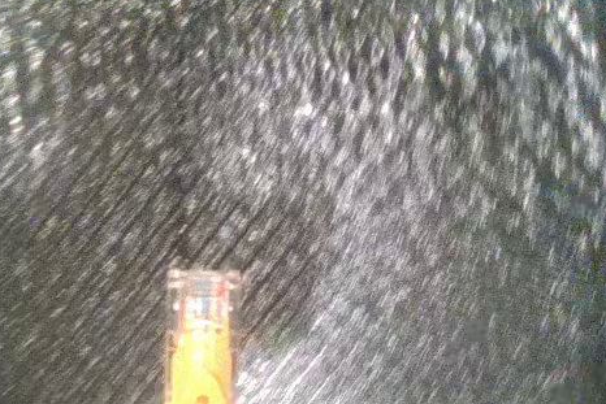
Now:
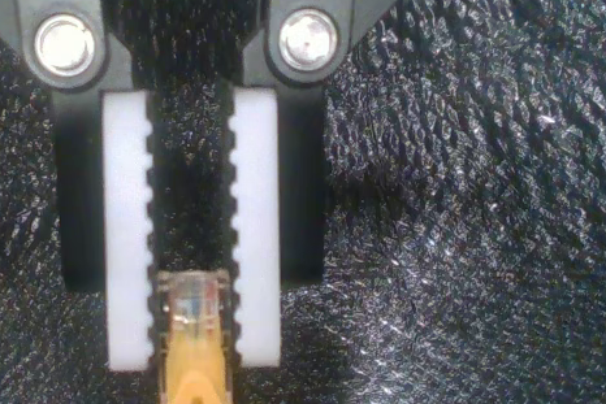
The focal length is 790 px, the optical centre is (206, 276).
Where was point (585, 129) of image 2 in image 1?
[552, 64]
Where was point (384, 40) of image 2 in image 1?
out of view
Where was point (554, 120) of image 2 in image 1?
[516, 48]
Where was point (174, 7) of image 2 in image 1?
out of view
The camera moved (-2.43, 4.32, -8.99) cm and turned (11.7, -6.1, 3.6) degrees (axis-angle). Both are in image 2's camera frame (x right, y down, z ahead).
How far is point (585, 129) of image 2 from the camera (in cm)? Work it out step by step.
Same point in image 1: (552, 64)
Lens distortion: small
Corrected for the turn = (552, 64) rotated by (-11.7, 6.1, -3.6) degrees = (633, 200)
Parallax in y = 200 - 129 = 71 px
Pixels from centre = 200 - 276 = -76 px
Depth = (focal length · move down - pixels from centre · move ahead) / parallax = (790 · 4.32 - (-76) · (-8.99)) / 71 = (3412.8 - 683.24) / 71 = 2729.56 / 71 = 38.4 cm
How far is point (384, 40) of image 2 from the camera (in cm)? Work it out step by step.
Same point in image 1: out of view, so can't triangulate
Estimated depth ≈ 40.0 cm
